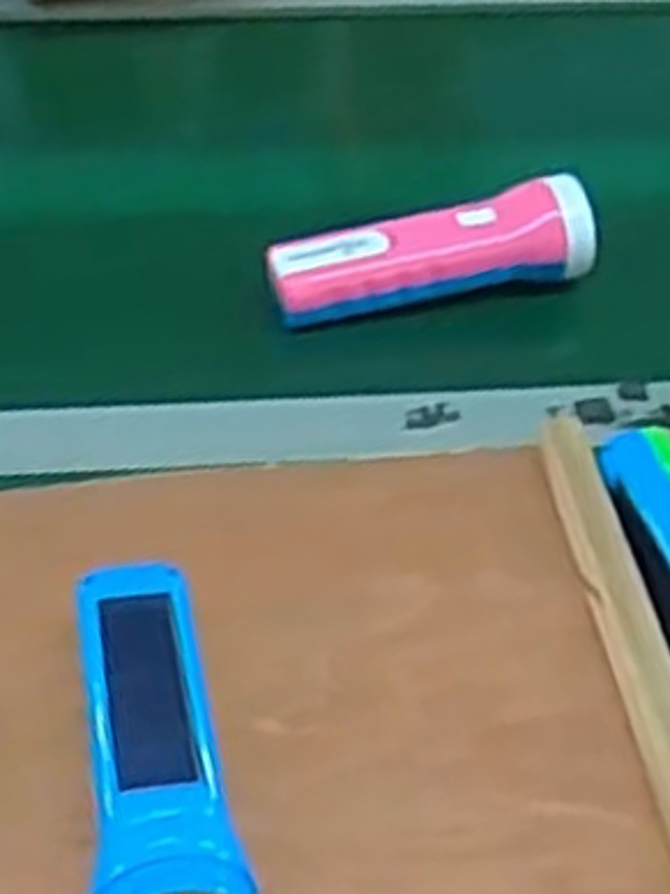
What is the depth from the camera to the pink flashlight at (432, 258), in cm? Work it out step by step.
Edges: (270, 286), (596, 221)
True span parallel to the image plane ≈ 16.5 cm
Span in the image = √((596 − 270)² + (286 − 221)²) = 332 px
Focal length ≈ 1520 px
Distance = focal length × true span / span in the image = 1520 × 16.5 / 332 = 75.5 cm
